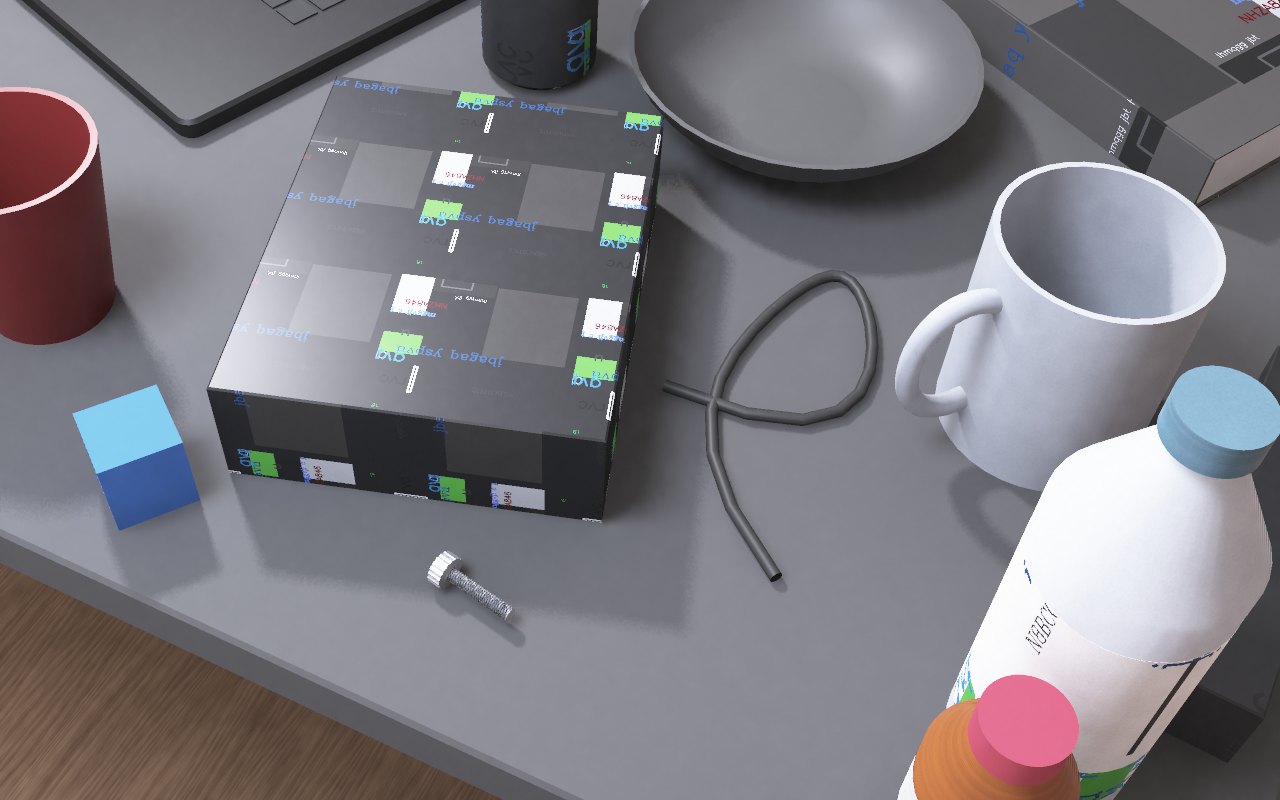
Looking at this photo, what's the depth of the box at (x=447, y=301)? Use a full sentence. Answer: The box at (x=447, y=301) is at a depth of 59.8 centimeters.
Calculate the distance from the mug at (x=1050, y=350) to the bottle at (x=1137, y=571). Use a full sentence. Answer: The mug at (x=1050, y=350) and the bottle at (x=1137, y=571) sit about 16.0 centimeters from each other.
Next, the distance between the box at (x=447, y=301) and the spot at pixel (x=1041, y=513). Use a full sentence. Answer: Measured point to point, the box at (x=447, y=301) and the spot at pixel (x=1041, y=513) are 26.5 centimeters apart.
How far from the camera would you say the mug at (x=1050, y=350) is? Use a full sentence. Answer: As far as I can tell, the mug at (x=1050, y=350) is 56.2 centimeters from the camera.
Farther one, the spot at pixel (x=1150, y=133) or the bottle at (x=1137, y=571)? Use a full sentence. Answer: Depth comparison of the spot at pixel (x=1150, y=133) and the bottle at (x=1137, y=571): the farther is the spot at pixel (x=1150, y=133).
is the spot at pixel (x=1041, y=513) nearer to camera compared to the spot at pixel (x=475, y=393) Answer: yep
Ranking the spot at pixel (x=236, y=702) and the spot at pixel (x=1258, y=411) by distance from the camera, which comes out farther? Use a full sentence. Answer: As for the spot at pixel (x=236, y=702) and the spot at pixel (x=1258, y=411), the farther away is the spot at pixel (x=236, y=702).
Tell me how far into the scene the spot at pixel (x=1114, y=598) sits, measured from the camera. Use a full sentence. Answer: The range from the camera to the spot at pixel (x=1114, y=598) is 42.3 centimeters.
